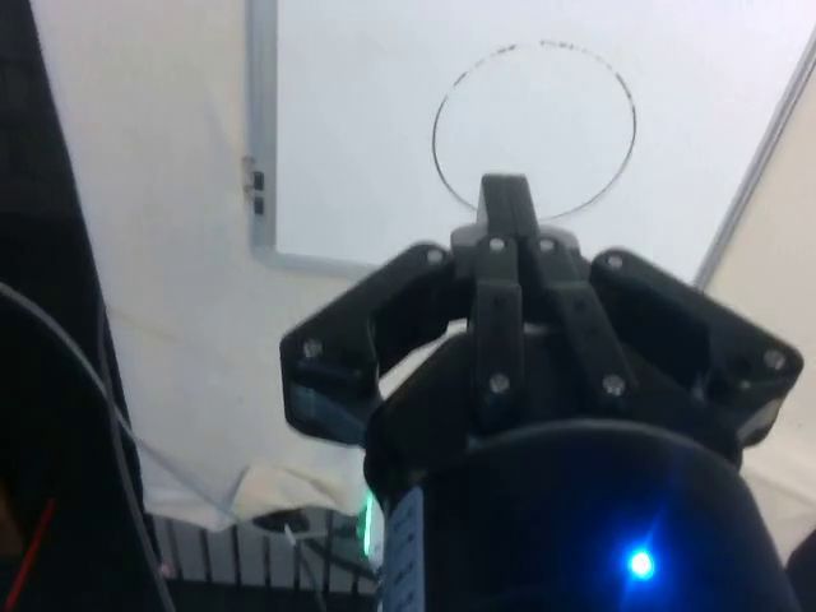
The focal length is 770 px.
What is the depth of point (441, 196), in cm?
62.9
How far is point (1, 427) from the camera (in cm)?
115.6
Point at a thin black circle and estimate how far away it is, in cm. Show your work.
Location: (537, 128)
Edges: (438, 110), (634, 145)
Size in pixels = sqrt((634 - 438)**2 + (145 - 110)**2) = 199 px
Real size ~ 15.1 cm
Distance = focal length * real size / size in pixels = 770 * 15.1 / 199 = 58.4 cm
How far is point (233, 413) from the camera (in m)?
0.836
